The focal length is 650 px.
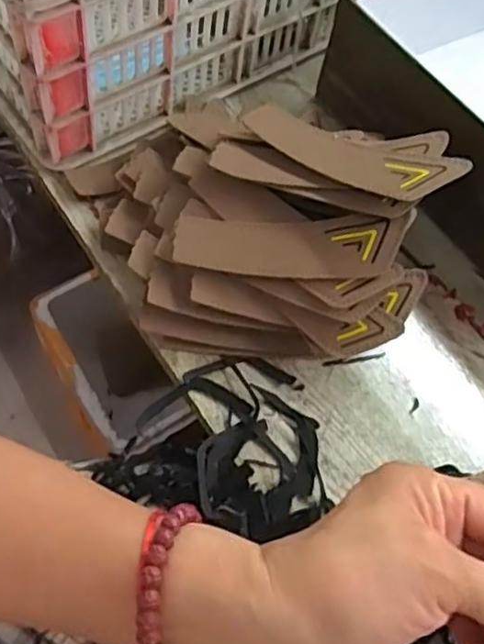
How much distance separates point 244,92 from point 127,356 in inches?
20.45

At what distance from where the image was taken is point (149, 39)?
1.574 feet

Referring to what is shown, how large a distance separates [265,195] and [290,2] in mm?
247

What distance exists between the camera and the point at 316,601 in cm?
24.5

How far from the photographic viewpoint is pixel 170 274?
46.3 centimetres

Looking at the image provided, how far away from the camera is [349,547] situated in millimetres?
250

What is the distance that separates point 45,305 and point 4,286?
131mm

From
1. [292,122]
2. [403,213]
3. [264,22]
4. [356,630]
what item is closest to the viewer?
[356,630]

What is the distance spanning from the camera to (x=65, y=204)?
52.7cm

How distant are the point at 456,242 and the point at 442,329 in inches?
3.35

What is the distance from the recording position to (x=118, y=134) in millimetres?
558

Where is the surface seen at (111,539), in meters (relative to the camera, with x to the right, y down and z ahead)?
(-0.053, 0.084, 0.268)

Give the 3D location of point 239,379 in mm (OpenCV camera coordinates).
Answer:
(-4, 37, 467)

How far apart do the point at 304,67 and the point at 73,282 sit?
454 mm

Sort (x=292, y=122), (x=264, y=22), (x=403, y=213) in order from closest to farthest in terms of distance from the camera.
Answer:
(x=403, y=213), (x=292, y=122), (x=264, y=22)

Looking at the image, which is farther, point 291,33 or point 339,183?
point 291,33

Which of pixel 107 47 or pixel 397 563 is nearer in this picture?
pixel 397 563

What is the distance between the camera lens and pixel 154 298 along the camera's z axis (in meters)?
0.45

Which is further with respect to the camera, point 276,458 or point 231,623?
point 276,458

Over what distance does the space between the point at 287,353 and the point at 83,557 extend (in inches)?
9.46

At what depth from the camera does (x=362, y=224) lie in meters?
0.42

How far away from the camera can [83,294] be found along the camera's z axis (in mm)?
931

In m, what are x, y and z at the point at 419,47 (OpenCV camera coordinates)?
(0.189, -0.297, 0.674)
